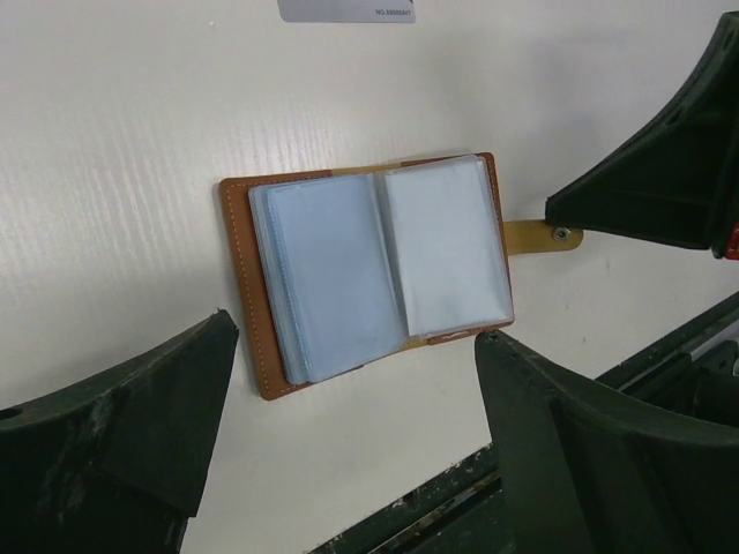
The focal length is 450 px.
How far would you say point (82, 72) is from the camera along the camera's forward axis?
0.176m

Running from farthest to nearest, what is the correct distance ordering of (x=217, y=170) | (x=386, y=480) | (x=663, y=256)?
(x=663, y=256)
(x=386, y=480)
(x=217, y=170)

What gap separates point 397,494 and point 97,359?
175 mm

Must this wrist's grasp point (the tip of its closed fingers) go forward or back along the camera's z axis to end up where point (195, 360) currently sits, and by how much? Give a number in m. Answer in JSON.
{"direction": "back", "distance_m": 0.031}

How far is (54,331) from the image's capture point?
0.565ft

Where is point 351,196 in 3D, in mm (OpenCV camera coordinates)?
(-11, -43, 229)

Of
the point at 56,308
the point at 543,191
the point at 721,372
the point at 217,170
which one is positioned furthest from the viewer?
the point at 721,372

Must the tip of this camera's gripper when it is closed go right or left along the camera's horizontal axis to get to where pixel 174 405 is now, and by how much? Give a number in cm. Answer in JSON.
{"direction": "left", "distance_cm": 4.1}

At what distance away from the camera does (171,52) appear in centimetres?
19.3

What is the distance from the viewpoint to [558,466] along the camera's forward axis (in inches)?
3.35

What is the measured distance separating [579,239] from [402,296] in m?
0.116

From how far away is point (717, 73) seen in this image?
18.7 centimetres

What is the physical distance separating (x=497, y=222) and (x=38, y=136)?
223 millimetres

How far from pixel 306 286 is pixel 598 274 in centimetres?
26.2

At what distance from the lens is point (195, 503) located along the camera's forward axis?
0.390 ft

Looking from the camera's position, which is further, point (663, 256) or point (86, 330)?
point (663, 256)

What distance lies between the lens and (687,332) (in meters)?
0.455

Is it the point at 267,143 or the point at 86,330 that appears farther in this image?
the point at 267,143

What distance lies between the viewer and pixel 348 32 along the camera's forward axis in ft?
0.782

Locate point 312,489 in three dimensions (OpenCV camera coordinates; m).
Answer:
(-0.031, 0.107, 0.232)

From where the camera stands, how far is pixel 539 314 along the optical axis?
0.325 metres

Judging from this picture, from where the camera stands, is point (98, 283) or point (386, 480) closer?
point (98, 283)

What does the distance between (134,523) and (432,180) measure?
0.685 ft

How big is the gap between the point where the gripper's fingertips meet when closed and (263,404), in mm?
91

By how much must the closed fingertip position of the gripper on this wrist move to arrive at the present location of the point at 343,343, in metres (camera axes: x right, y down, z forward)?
(-0.008, 0.011, 0.076)

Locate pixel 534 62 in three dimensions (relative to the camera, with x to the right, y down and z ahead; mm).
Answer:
(115, -156, 318)

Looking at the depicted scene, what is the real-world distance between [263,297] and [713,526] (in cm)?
18.6
